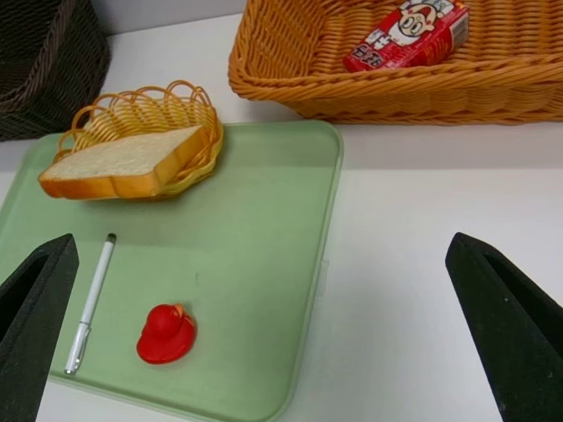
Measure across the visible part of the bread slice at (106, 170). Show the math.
True span ≈ 13.3 cm
Opposite edges: (39, 181), (192, 158)
Apparent span = sqrt((192 - 39)^2 + (181 - 158)^2) = 155 px
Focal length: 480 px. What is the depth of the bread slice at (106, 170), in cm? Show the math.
Depth = focal length * true span / apparent span = 480 * 13.3 / 155 = 41.2 cm
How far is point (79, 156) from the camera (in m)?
0.454
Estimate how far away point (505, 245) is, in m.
0.328
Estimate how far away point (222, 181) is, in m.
0.448
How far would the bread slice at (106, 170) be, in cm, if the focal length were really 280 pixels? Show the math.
Depth = focal length * true span / apparent span = 280 * 13.3 / 155 = 24.0 cm
